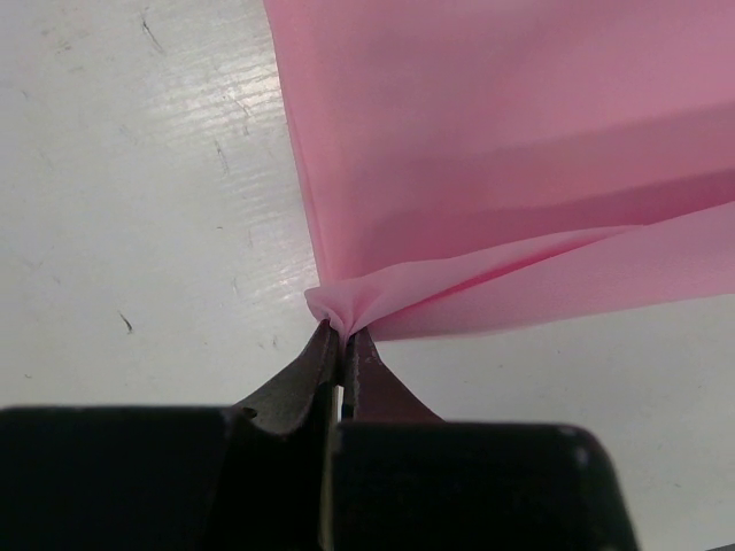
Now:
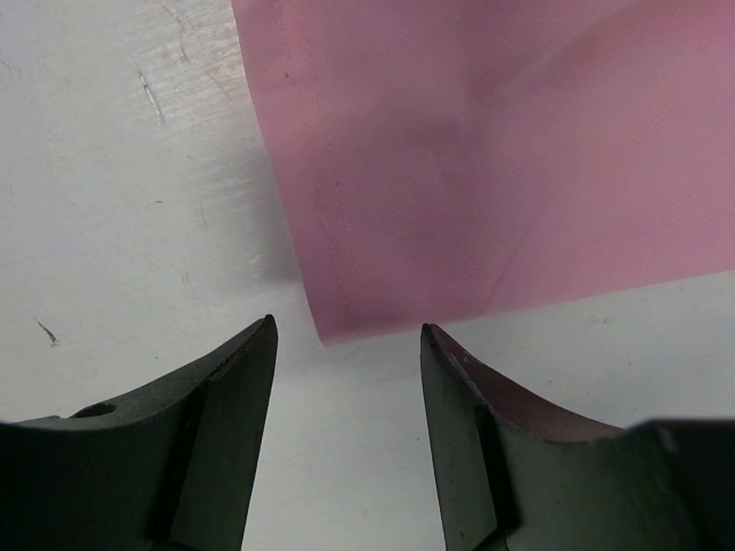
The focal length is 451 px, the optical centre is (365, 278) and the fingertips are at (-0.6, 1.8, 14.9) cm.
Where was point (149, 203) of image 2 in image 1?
[212, 228]
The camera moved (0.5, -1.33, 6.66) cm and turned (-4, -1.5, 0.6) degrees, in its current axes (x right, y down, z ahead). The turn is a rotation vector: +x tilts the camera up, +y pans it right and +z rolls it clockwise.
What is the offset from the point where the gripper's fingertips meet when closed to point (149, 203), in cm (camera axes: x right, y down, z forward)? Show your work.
Same point in image 1: (212, 228)
Lens distortion: small
Corrected for the turn = (212, 228) rotated by (4, 1.5, -0.6) degrees = (223, 198)
Shift in x = 223 - 149 = 74 px
Pixels from centre = 223 - 365 = -142 px
Depth = (focal length × move right - pixels from centre × move ahead) / shift = (451 × 0.5 - (-142) × 6.66) / 74 = (225.5 - (-945.72)) / 74 = 1171.22 / 74 = 15.8 cm
Right of the camera = (x - centre x) × depth / focal length = (149 - 365) × 15.8 / 451 = -7.6 cm
Down from the camera = (y - centre y) × depth / focal length = (203 - 278) × 15.8 / 451 = -2.6 cm
From the fingertips = (right, down, depth) - fingertips = (-7.6, -2.6, 15.8) - (-0.6, 1.8, 14.9) = (-7.0, -4.4, 0.9) cm
Between the fingers? no
